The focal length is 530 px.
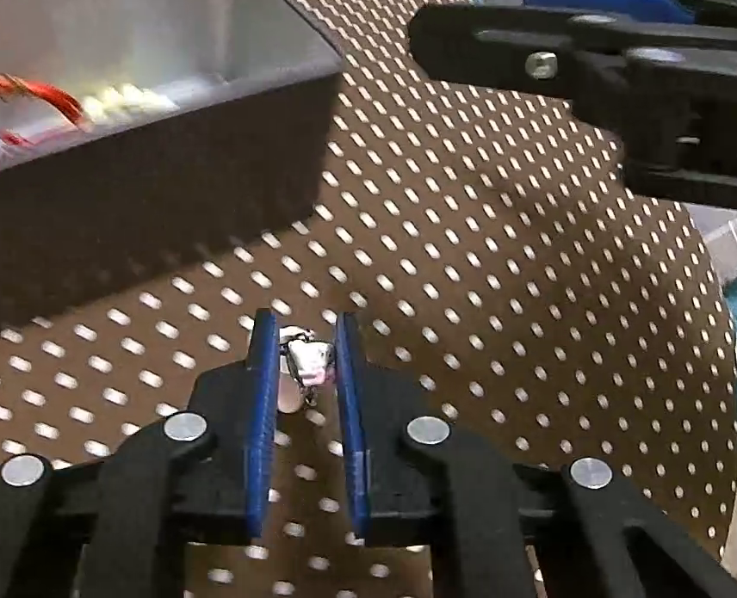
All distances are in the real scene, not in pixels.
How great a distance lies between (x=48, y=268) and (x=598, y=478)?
142 mm

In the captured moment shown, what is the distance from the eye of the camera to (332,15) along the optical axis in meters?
0.275

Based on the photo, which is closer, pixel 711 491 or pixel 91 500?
pixel 91 500

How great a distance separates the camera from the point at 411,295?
0.604ft

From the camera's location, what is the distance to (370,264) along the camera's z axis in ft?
0.617

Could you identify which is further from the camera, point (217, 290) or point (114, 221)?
point (217, 290)

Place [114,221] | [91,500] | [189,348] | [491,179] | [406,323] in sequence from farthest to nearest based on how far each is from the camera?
[491,179], [406,323], [189,348], [114,221], [91,500]

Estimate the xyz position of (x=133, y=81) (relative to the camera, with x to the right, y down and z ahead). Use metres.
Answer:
(-0.100, -0.090, 0.196)

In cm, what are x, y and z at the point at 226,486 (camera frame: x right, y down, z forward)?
(-1.9, 2.7, 7.1)

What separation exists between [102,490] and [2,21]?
0.560ft

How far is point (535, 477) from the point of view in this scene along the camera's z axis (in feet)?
0.256

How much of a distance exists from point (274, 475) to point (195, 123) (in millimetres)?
98

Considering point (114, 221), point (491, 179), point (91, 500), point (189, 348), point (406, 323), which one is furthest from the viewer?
point (491, 179)

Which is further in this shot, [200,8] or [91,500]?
[200,8]

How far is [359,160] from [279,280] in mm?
69

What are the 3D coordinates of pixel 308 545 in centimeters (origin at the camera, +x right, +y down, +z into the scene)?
(-1.4, 6.8, 13.4)

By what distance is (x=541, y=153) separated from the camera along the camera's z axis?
9.59 inches

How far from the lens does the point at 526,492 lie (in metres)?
0.075

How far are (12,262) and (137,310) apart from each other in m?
0.045

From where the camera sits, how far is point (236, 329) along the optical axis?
0.164m

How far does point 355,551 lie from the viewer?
136 millimetres

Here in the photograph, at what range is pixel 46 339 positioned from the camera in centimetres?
14.5

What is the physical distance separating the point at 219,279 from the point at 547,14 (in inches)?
5.02
